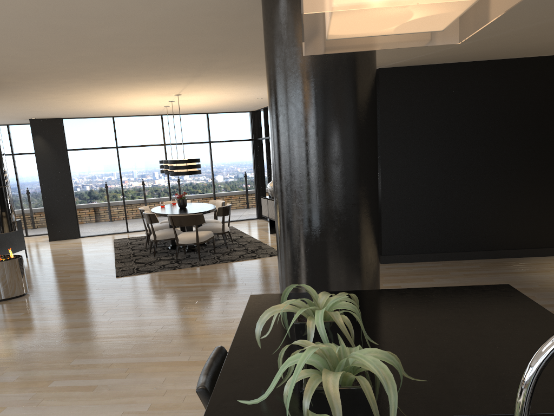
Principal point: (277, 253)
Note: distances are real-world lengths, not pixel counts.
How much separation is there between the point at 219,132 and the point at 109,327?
781 centimetres

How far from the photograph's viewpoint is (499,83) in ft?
21.1

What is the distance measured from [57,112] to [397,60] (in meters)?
6.84

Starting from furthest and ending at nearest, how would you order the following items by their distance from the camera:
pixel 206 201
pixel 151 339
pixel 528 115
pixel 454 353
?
pixel 206 201
pixel 528 115
pixel 151 339
pixel 454 353

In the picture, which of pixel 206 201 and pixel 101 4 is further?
pixel 206 201

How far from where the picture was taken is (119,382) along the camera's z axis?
381 centimetres

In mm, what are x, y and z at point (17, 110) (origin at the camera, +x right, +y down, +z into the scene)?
(-4734, -2617, 8716)

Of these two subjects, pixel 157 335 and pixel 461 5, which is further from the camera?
pixel 157 335

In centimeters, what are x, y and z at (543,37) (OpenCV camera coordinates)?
(287, -232, 513)

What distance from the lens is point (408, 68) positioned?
6.47 metres

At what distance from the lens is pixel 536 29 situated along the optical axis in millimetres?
4732

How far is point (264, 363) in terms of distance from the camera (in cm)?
151

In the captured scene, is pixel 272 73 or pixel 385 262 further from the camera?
pixel 385 262

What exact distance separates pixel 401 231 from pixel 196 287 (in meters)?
3.04

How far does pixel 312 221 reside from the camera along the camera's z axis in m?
3.10

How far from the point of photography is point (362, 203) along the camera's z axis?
10.6 feet

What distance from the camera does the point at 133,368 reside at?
160 inches

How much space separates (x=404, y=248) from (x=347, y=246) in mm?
4039

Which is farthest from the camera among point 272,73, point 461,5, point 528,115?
point 528,115

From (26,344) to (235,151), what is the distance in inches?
325

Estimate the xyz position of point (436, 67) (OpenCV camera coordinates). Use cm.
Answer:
(216, -251, 645)

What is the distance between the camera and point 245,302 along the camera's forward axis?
5635 millimetres

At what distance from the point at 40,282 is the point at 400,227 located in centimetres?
543
